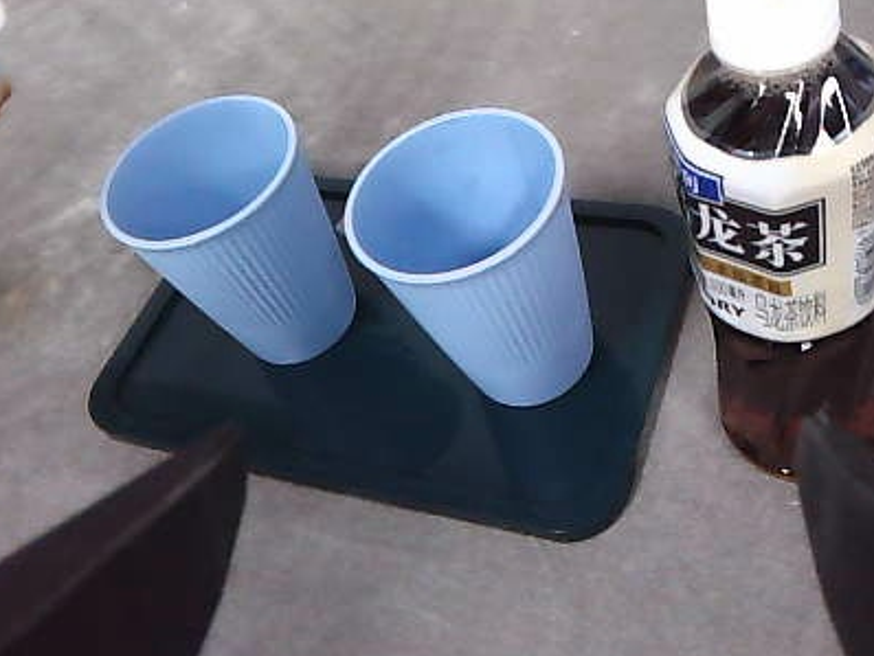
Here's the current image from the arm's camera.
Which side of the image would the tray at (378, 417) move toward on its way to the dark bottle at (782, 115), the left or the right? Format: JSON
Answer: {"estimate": "right"}
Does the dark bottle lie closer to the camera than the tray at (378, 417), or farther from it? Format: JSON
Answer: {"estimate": "closer"}
